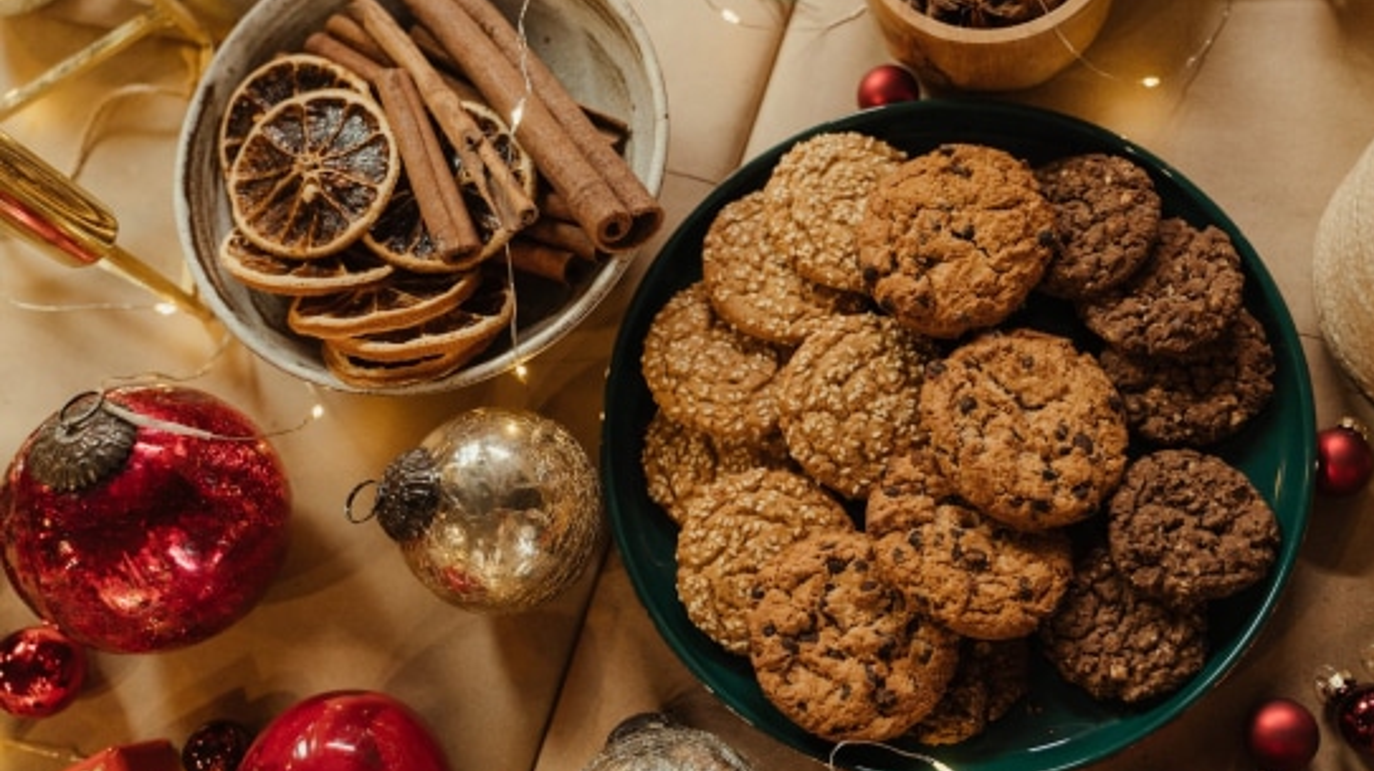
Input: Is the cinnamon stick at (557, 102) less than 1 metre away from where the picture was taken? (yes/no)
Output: yes
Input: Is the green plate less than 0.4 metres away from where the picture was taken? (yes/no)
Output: no
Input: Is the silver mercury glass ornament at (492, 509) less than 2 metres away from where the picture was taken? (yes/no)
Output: yes
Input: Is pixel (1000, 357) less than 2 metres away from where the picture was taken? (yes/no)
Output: yes
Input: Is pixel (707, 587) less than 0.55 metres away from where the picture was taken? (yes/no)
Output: no
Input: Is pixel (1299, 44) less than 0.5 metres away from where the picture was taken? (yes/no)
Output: no
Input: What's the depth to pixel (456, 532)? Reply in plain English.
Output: The depth of pixel (456, 532) is 0.788 metres.
